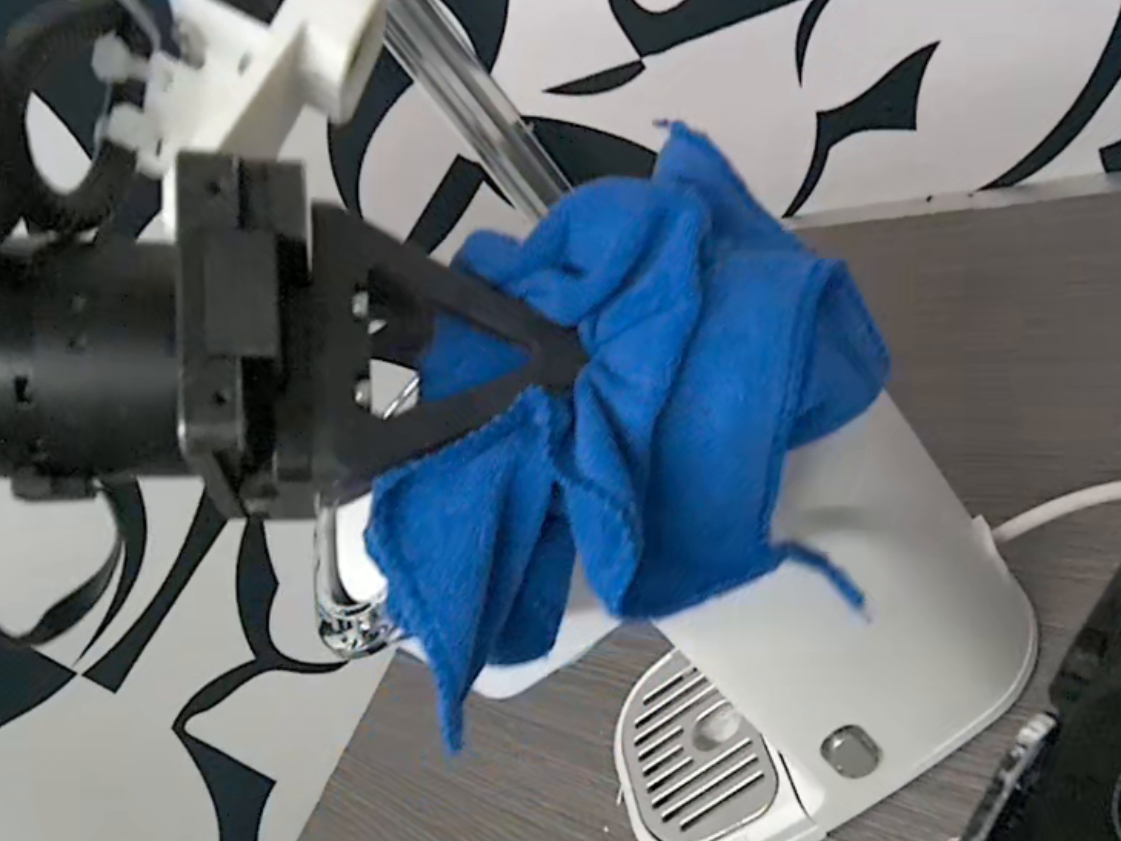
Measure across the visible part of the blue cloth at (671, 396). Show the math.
Physical size ≈ 15.6 cm
Opposite edges: (371, 511), (871, 320)
Apparent size = √((871 − 371)² + (511 − 320)²) = 535 px
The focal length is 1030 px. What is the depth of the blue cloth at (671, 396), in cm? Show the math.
Distance from the camera = focal length × physical size ÷ apparent size = 1030 × 15.6 ÷ 535 = 30.0 cm
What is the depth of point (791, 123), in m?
0.662
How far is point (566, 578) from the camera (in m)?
0.301
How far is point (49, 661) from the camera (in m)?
0.641
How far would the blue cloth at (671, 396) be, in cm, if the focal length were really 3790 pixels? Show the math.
Distance from the camera = focal length × physical size ÷ apparent size = 3790 × 15.6 ÷ 535 = 110.5 cm
